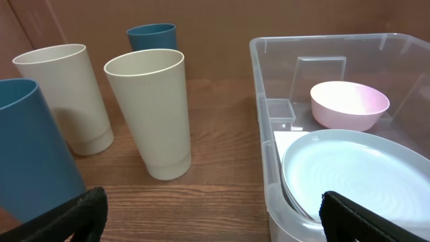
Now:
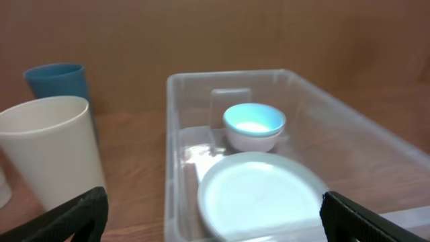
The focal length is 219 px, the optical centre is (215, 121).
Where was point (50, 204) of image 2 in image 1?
[143, 149]
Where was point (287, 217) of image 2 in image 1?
[394, 211]
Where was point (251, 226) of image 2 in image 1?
hidden
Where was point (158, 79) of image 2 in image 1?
[240, 45]
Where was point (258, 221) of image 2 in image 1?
hidden
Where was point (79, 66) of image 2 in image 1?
[172, 26]
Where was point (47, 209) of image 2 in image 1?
[140, 153]
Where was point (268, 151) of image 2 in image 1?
[365, 131]
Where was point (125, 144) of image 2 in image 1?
[204, 107]
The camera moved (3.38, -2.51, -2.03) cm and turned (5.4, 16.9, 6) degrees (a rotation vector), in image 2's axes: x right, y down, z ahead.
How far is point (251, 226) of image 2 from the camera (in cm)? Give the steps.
Same point in image 1: hidden, so can't triangulate
Depth by eye ≈ 28.7 cm
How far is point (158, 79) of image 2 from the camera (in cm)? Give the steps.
Same point in image 1: (240, 45)
Lens distortion: small
Without the rotation = (240, 45) rotated by (-5.4, -16.9, -6) degrees = (168, 68)
Disparity in y = 68 − 79 = -11 px
Pixels from centre = 68 − 121 = -53 px
Depth = (focal length × move down − pixels from centre × move ahead) / disparity = (219 × (-2.51) − (-53) × (-2.03)) / (-11) = (-549.69 − 107.59) / (-11) = -657.28 / (-11) = 59.8 cm
